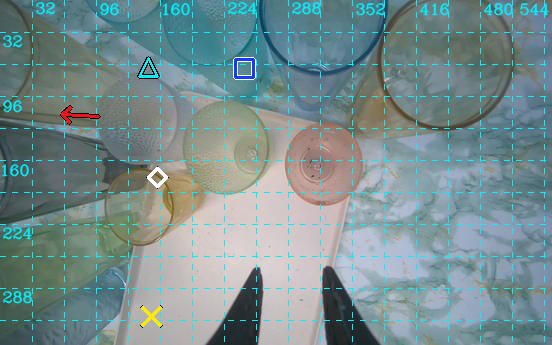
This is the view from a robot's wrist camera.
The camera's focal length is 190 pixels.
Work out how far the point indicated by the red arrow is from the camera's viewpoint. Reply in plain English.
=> The distance between the lens and the point indicated by the red arrow is 0.170 m.
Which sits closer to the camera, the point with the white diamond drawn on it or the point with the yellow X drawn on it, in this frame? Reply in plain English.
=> Comparing the point with the white diamond drawn on it with the point with the yellow X drawn on it, the nearer to the camera is the point with the white diamond drawn on it.
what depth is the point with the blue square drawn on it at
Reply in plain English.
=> The z-distance from the camera to the point with the blue square drawn on it is 0.173 m.
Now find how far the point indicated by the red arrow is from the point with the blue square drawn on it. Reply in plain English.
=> Taking depth into account, the point with the blue square drawn on it and the point indicated by the red arrow are 0.164 m apart.
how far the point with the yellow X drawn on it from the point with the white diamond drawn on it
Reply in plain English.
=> The distance of the point with the yellow X drawn on it from the point with the white diamond drawn on it is about 0.214 m.
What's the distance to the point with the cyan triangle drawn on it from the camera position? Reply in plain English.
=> Along the camera's viewing axis, the point with the cyan triangle drawn on it is 0.277 m out.
